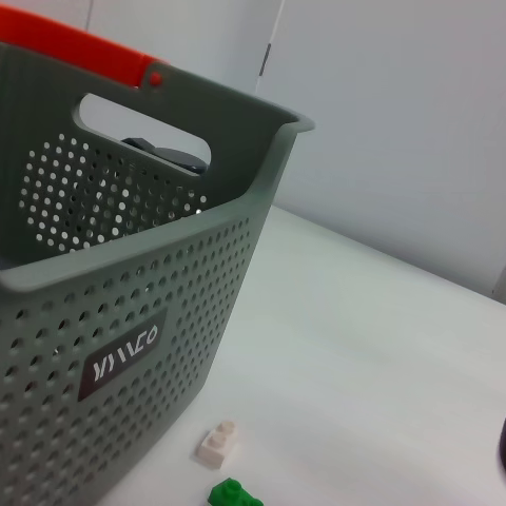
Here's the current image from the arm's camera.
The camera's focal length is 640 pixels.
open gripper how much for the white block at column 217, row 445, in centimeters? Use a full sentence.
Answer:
The white block at column 217, row 445 measures 1.6 cm across.
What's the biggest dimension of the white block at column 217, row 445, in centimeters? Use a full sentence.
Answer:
The true length of the white block at column 217, row 445, not its pixel size, is 3.1 cm.
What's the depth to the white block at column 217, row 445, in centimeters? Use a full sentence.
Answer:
The white block at column 217, row 445 has a depth from the camera of 37.3 cm.
